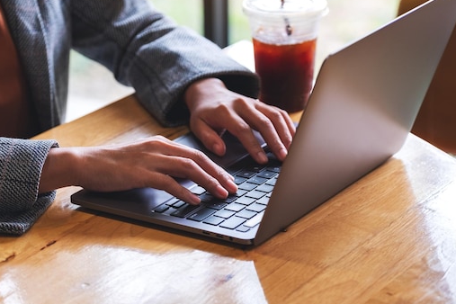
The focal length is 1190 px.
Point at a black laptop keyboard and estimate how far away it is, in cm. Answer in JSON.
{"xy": [234, 204], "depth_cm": 116.0}
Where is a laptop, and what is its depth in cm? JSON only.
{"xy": [322, 139], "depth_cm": 109.6}
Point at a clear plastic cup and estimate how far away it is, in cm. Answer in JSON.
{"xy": [285, 44], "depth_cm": 136.0}
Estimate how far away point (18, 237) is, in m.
1.138
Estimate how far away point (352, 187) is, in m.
1.214
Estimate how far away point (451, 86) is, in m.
1.556
